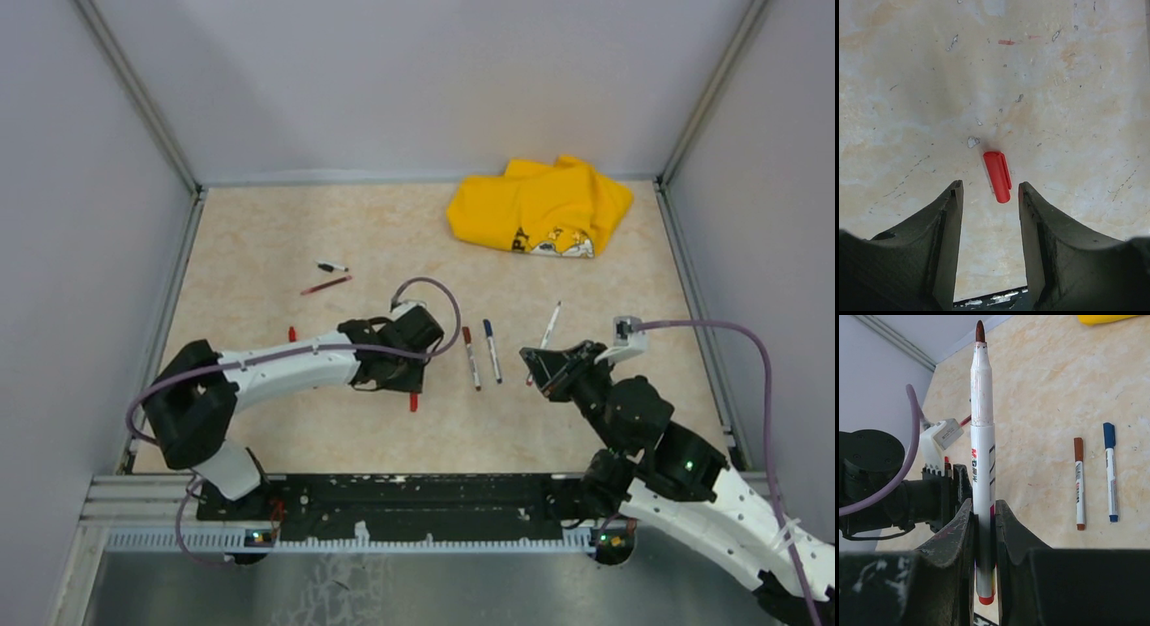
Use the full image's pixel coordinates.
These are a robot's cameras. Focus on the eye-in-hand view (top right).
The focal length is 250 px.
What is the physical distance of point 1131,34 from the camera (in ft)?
0.52

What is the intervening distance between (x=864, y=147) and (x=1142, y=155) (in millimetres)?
206

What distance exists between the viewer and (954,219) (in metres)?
0.11

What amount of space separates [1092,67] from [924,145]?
123 mm

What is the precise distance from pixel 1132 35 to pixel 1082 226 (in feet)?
0.45

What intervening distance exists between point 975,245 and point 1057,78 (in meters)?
0.15

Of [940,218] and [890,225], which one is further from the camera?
[890,225]

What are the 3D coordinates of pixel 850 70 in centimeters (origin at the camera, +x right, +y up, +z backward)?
(-8.5, 5.0, -14.7)

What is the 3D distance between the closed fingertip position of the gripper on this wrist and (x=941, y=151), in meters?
0.05

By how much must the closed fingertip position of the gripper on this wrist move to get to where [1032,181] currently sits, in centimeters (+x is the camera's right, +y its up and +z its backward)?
(3.1, -0.1, -4.8)

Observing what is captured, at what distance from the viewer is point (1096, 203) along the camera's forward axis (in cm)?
21.5

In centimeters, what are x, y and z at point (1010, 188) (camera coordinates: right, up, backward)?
(1.2, -2.6, -19.4)

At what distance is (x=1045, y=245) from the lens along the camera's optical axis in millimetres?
75

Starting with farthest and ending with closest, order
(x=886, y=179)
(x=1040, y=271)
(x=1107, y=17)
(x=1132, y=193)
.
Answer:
1. (x=1132, y=193)
2. (x=886, y=179)
3. (x=1107, y=17)
4. (x=1040, y=271)

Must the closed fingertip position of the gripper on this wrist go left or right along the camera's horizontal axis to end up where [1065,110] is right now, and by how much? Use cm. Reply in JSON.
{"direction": "right", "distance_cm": 5.1}

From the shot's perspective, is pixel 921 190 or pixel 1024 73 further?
pixel 921 190

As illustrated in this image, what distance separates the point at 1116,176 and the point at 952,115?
14.0 cm

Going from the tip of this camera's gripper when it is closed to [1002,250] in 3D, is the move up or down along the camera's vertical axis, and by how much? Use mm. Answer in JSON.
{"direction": "down", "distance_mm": 66}

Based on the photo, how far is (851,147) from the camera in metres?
0.17

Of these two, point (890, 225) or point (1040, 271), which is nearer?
point (1040, 271)

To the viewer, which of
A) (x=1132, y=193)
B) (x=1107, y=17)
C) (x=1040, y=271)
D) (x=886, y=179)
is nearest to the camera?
(x=1040, y=271)

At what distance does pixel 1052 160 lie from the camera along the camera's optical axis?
7.52 inches

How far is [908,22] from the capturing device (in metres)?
0.14

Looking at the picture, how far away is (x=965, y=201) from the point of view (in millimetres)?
198

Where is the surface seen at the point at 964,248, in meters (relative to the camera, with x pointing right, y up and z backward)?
(-0.026, -0.081, -0.220)

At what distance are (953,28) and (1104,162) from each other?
0.14 m

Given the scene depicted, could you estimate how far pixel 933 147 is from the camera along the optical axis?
175 millimetres
